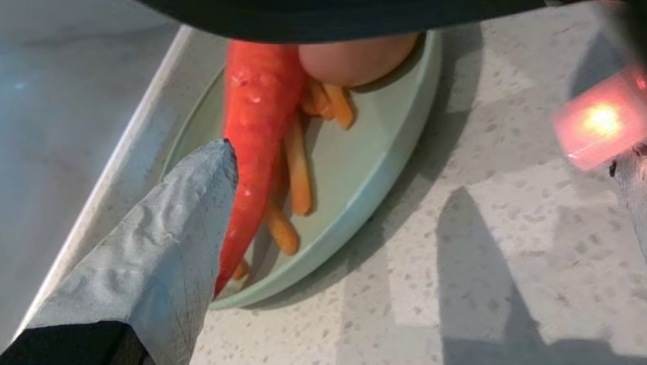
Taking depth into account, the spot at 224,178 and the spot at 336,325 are 9.6 cm apart.
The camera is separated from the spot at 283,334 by 21.4 cm.
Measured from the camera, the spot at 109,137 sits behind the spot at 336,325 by 17.9 cm.
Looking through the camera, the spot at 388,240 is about 19.4 cm away.
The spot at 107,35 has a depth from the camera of 38.2 cm.
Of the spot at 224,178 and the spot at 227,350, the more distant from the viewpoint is the spot at 227,350.
